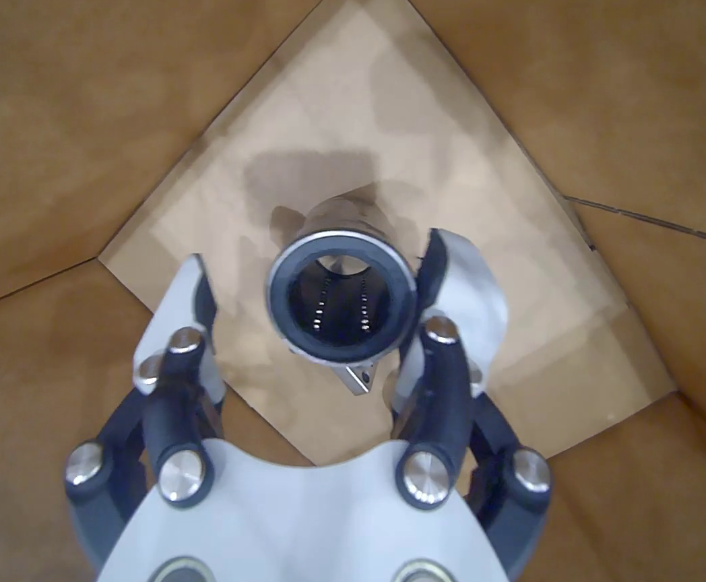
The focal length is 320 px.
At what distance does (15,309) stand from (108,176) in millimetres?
77

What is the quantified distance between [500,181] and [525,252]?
4.0 cm

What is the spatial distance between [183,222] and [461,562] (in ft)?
0.589

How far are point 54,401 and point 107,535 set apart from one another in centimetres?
9.8

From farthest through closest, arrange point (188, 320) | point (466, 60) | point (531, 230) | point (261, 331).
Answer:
point (261, 331) > point (531, 230) > point (466, 60) > point (188, 320)

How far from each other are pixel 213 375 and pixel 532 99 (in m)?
0.148

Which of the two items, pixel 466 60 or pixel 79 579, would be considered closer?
pixel 79 579

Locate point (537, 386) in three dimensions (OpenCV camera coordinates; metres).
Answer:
(0.110, 0.057, 0.207)

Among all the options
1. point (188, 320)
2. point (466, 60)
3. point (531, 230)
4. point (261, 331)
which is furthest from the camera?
point (261, 331)

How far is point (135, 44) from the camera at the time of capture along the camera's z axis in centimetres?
7.2

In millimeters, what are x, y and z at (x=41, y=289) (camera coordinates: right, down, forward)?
(-153, 1, 139)

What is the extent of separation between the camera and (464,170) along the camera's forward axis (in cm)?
15.5

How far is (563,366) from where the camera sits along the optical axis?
0.201 metres

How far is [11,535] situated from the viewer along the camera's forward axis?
9.1 centimetres

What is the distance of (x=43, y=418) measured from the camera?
0.381ft

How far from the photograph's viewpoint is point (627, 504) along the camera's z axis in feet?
0.600

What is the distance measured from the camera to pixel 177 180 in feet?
0.520

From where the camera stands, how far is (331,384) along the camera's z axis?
0.687 feet

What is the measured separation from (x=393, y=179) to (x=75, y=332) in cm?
17.4

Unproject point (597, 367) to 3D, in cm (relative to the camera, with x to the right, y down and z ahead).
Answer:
(14.3, 4.5, 20.1)

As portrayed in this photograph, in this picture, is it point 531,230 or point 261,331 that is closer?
point 531,230

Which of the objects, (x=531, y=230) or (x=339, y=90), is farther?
(x=531, y=230)

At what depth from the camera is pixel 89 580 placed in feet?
0.342
